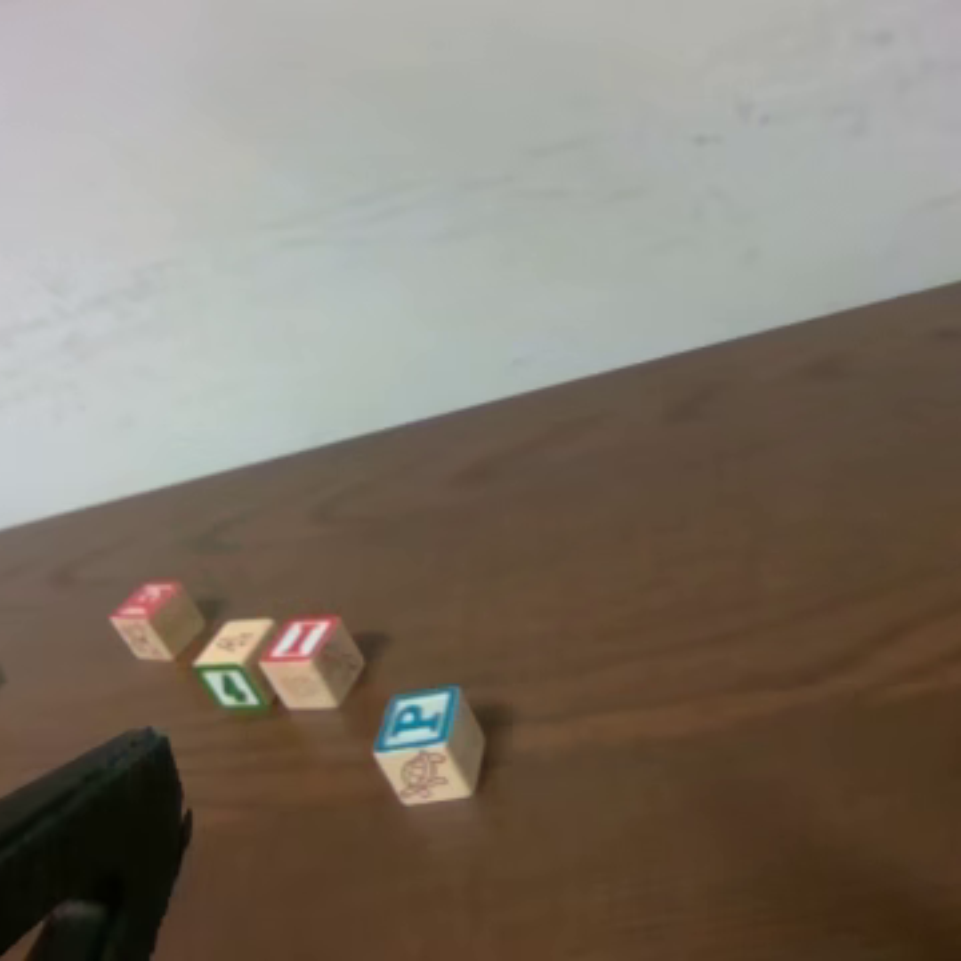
From the end effector fingertips to the green-faced cube @ column 228, row 666 it is 13.7 inches.
